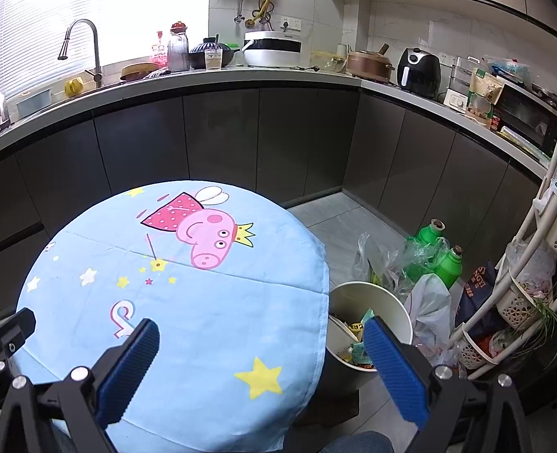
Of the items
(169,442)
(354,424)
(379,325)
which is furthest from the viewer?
(354,424)

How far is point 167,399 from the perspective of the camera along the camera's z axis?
0.689ft

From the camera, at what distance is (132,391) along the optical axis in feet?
0.226

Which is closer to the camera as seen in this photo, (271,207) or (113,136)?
(271,207)

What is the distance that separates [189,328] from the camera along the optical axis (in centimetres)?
29.0

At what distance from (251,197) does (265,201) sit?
0.107 feet

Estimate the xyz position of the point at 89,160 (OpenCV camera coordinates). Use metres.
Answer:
(-0.679, -0.258, 0.710)

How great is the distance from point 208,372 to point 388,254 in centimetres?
106.1

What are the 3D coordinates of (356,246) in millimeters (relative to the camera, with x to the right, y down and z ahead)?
(418, 100, 1318)

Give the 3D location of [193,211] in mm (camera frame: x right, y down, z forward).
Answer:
(-168, -31, 484)

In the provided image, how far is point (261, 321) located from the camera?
1.013 feet

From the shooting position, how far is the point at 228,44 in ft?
4.028

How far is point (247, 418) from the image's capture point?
0.208 m

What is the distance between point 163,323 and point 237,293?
111 millimetres

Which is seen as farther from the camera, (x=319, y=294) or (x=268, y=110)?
(x=268, y=110)

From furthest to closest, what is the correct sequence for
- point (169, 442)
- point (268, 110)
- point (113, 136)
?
1. point (268, 110)
2. point (113, 136)
3. point (169, 442)

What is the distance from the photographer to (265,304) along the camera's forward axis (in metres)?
0.330

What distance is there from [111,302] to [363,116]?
1517 mm

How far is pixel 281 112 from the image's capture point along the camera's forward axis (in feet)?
3.648

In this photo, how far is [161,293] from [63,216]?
79.9 centimetres

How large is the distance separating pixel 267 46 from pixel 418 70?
33.60 inches

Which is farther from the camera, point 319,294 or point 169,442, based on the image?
point 319,294

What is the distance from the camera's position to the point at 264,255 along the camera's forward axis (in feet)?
1.321
